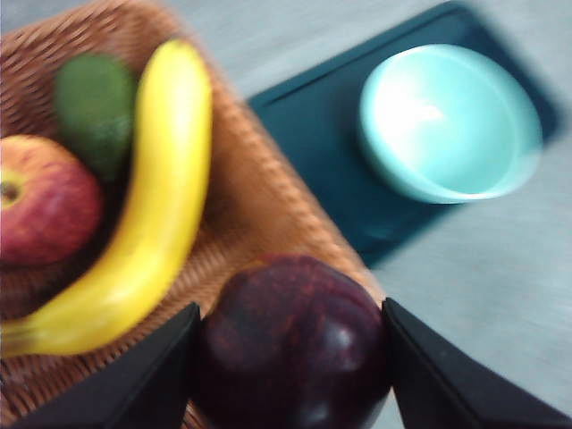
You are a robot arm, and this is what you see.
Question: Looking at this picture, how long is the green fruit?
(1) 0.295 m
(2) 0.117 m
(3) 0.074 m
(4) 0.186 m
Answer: (3) 0.074 m

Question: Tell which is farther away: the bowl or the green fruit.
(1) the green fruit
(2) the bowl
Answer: (2) the bowl

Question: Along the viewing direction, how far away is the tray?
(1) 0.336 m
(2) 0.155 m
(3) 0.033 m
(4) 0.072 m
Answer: (1) 0.336 m

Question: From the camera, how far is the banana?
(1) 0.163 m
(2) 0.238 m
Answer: (2) 0.238 m

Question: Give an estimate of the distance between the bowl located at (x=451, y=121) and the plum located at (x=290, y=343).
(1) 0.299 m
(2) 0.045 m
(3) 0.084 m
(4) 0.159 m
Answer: (1) 0.299 m

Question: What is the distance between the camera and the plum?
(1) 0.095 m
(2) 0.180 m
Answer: (1) 0.095 m

